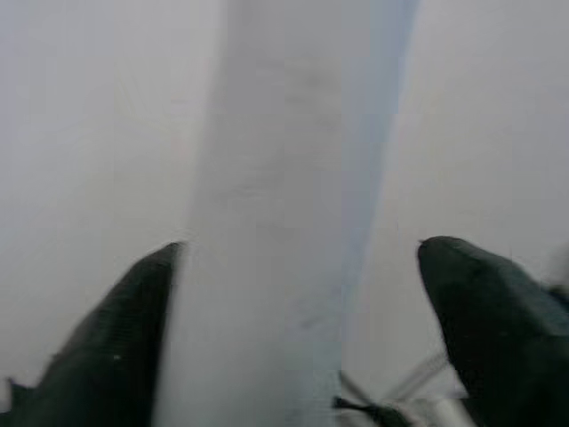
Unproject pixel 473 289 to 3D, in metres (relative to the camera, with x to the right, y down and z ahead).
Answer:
(0.038, 0.015, 0.075)

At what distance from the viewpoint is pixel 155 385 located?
7.2 cm

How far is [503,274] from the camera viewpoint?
71 mm

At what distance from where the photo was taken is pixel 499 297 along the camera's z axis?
6.9 cm

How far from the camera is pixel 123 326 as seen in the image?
66 mm

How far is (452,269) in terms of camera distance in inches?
3.27

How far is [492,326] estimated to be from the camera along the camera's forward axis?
0.069 m

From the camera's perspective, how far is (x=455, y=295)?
80 mm

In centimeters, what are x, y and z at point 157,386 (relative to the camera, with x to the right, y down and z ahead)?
(-2.7, 3.5, 7.3)

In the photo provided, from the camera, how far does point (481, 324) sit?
71 millimetres

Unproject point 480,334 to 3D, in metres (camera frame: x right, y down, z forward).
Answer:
(0.038, 0.023, 0.071)

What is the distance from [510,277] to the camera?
0.070 m
